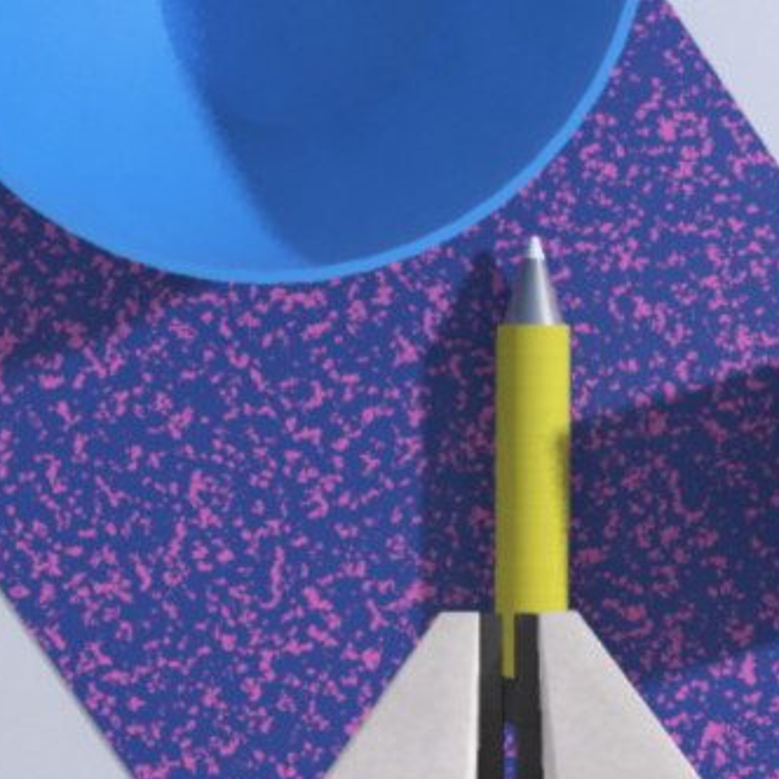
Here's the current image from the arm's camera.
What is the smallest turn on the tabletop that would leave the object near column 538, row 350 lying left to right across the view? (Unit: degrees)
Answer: about 90°
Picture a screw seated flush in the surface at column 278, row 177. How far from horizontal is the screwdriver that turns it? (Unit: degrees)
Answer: about 44°
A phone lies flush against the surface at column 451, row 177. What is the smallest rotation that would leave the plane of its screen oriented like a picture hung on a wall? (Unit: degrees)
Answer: about 32°
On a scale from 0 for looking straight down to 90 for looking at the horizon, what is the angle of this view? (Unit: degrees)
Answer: about 2°
